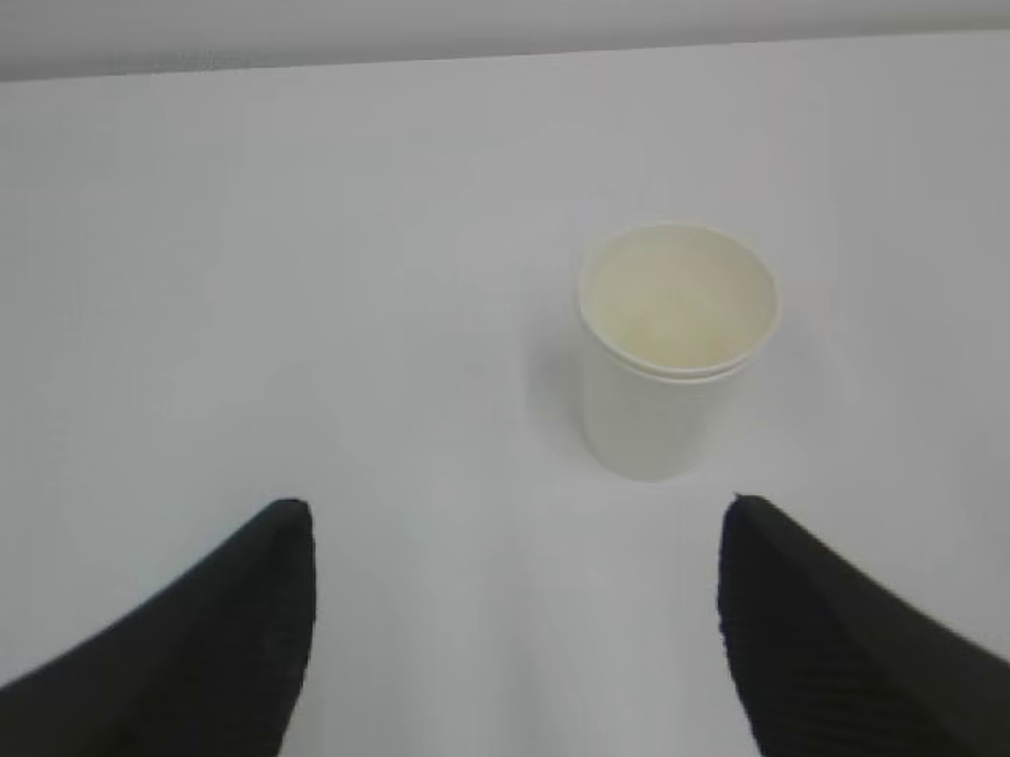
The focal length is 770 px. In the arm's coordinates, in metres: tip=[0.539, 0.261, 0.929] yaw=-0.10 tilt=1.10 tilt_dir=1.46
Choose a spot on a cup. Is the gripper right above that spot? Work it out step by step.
Cup: pixel (679, 303)
Going straight down, the gripper lands: below the picture
Error right in the picture ~ 0.068 m
Error up in the picture ~ 0.162 m
Picture right, in the arm's axes = (cos(yaw), sin(yaw)) = (cos(-0.10), sin(-0.10)) = (0.995, -0.100)
Picture up, in the arm's axes = (-sin(yaw), cos(yaw)) = (0.100, 0.995)
Move = error right * picture right + error up * picture up = 0.068 * (0.995, -0.100) + 0.162 * (0.100, 0.995) = (0.084, 0.154) m
Goal = tip + move = (0.539, 0.261) + (0.084, 0.154) = (0.623, 0.415) m
Distance to move = sqrt(0.084**2 + 0.154**2) = 0.175 m
Lined up (within 0.02 m)? 0.175 >= 0.02, so no
